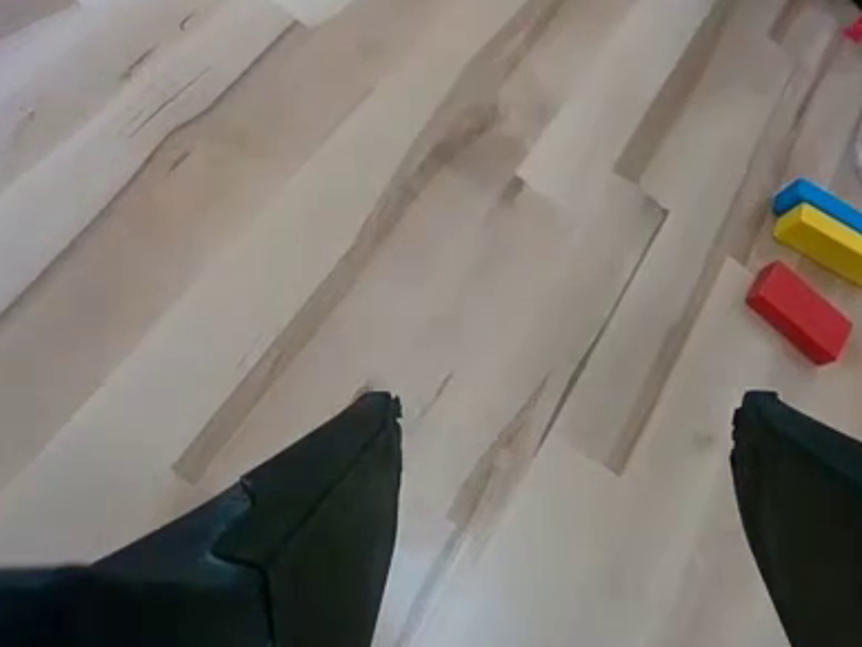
What is the distance that the fingertips are from the blue block at (832, 205) in cm? Leave out the unit. Answer: 38.8
